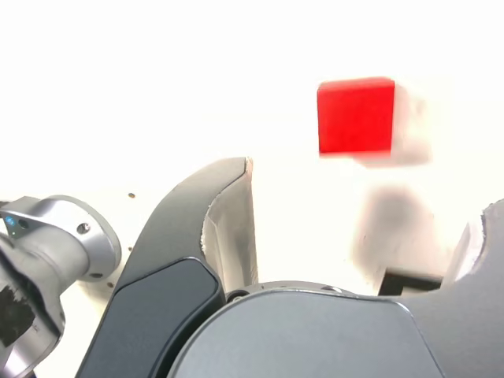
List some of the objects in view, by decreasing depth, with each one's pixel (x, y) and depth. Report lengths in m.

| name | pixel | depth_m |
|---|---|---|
| black plastic part | [393, 283] | 0.261 |
| red cube | [355, 116] | 0.177 |

